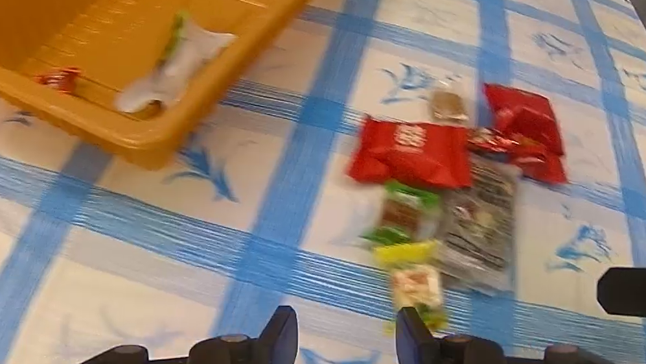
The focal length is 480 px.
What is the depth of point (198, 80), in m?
0.211
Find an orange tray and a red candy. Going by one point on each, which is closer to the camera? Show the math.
Orange tray: pixel (96, 0), depth ≈ 33.4 cm
Red candy: pixel (413, 152), depth ≈ 26.1 cm
Depths: 26.1 < 33.4
Answer: red candy
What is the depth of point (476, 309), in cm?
23.7
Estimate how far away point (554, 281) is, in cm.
25.3
